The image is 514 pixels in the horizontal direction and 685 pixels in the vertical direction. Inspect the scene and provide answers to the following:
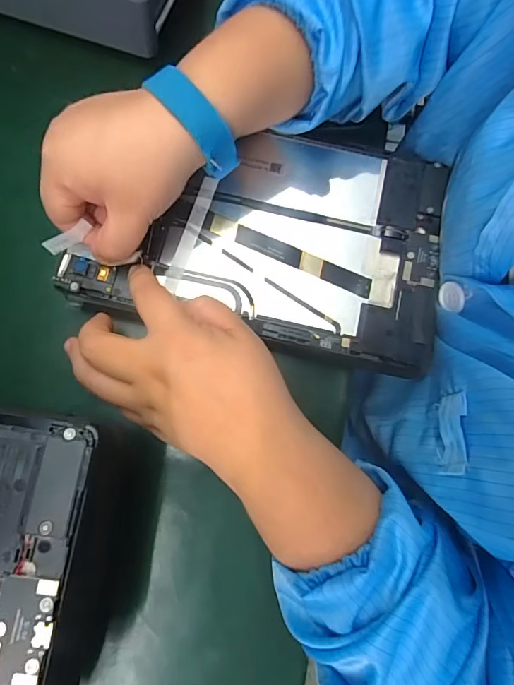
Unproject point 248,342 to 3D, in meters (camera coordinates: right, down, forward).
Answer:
(-0.004, 0.000, 0.226)

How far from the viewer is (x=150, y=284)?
0.773ft

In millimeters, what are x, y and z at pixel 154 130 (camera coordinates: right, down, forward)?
(-52, -108, 207)

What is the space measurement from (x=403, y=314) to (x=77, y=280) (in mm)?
208

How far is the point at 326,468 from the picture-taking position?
0.700 feet

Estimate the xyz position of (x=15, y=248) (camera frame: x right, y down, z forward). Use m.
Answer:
(-0.169, -0.066, 0.286)

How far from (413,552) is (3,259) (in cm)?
30.9

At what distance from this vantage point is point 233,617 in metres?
0.25

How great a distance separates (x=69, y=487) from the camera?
0.530 ft

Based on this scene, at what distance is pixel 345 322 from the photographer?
10.28 inches

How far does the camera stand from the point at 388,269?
269mm

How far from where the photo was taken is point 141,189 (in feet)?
0.71

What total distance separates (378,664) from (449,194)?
0.25 m

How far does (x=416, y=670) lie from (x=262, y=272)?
0.725 ft

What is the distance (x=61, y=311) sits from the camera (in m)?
0.27

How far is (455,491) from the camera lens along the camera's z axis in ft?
0.67

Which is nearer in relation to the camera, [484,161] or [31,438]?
[31,438]

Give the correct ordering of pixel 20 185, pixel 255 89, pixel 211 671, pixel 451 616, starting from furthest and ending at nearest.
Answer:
pixel 20 185 > pixel 211 671 > pixel 255 89 > pixel 451 616

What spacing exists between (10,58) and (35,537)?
358 mm

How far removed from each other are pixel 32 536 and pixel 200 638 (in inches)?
5.62

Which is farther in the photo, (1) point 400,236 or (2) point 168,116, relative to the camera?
(1) point 400,236

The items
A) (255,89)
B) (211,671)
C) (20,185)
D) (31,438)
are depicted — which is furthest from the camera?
(20,185)
